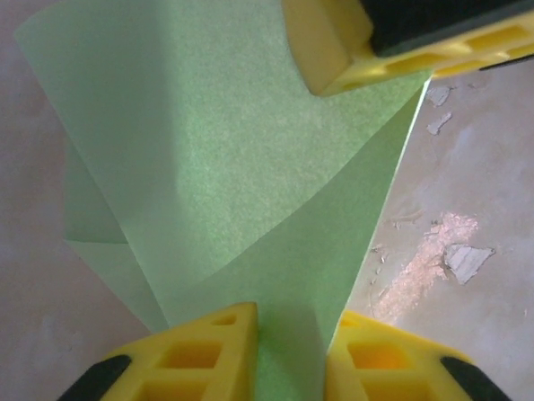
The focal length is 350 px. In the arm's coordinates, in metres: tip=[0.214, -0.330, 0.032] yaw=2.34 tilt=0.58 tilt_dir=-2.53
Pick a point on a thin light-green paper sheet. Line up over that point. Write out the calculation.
Thin light-green paper sheet: at (228, 186)
Spot straight below the gripper: (284, 320)
Gap right in the picture ≈ -0.015 m
Gap up in the picture ≈ 0.037 m
Picture right, in the arm's axes = (cos(yaw), sin(yaw)) = (cos(2.34), sin(2.34)) = (-0.696, 0.718)
Picture up, in the arm's axes = (-sin(yaw), cos(yaw)) = (-0.718, -0.696)
Move = gap right * picture right + gap up * picture up = -0.015 * (-0.696, 0.718) + 0.037 * (-0.718, -0.696) = (-0.016, -0.037) m
Target = tip + move = (0.214, -0.330) + (-0.016, -0.037) = (0.198, -0.367) m
Distance to move = sqrt((-0.016)^2 + (-0.037)^2) = 0.040 m
Lined up to begin with (within 0.02 m)? 0.040 >= 0.02, so no
